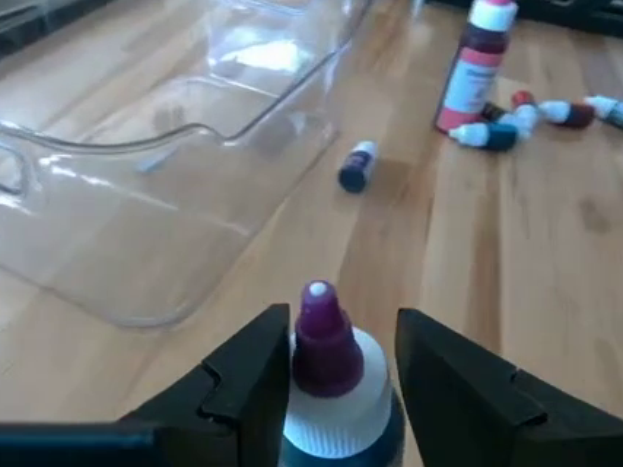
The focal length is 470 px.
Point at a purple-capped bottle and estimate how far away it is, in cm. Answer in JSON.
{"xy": [345, 421], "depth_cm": 9.5}
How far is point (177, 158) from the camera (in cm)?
29.8
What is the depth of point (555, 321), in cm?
23.6
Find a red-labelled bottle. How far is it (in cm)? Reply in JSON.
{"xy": [485, 40], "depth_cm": 31.3}
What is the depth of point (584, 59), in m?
0.47
